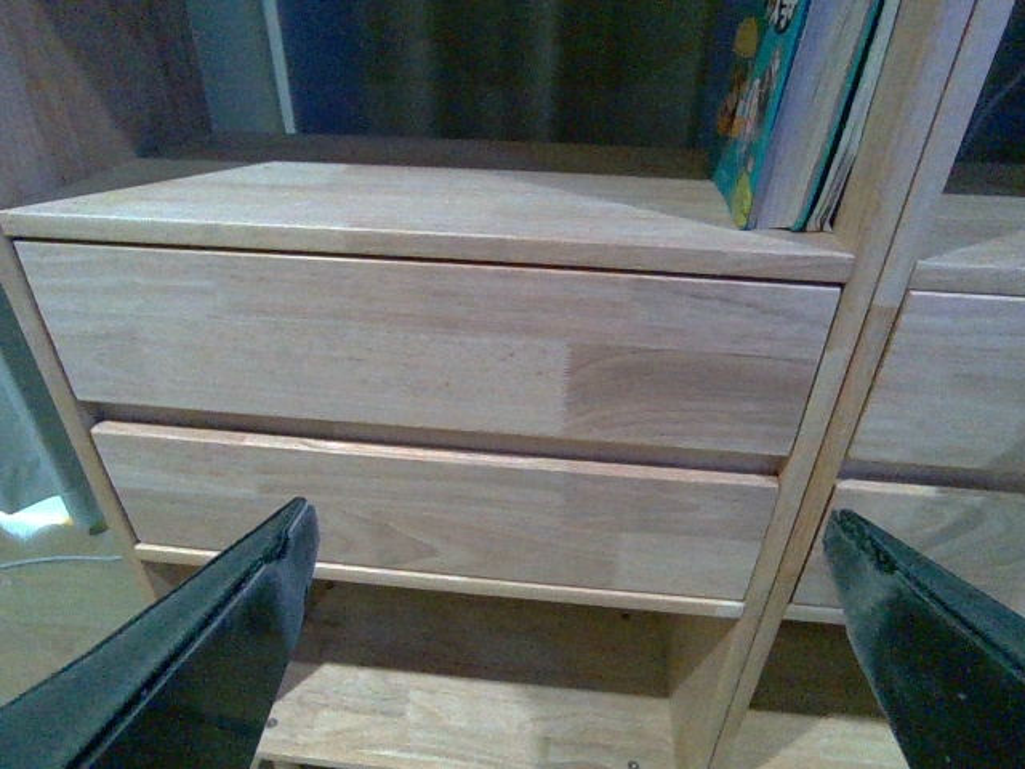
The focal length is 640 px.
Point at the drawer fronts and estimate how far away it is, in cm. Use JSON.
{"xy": [431, 343], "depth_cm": 43.8}
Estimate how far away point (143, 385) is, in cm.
48.8
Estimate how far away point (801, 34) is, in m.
0.352
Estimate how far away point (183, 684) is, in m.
0.067
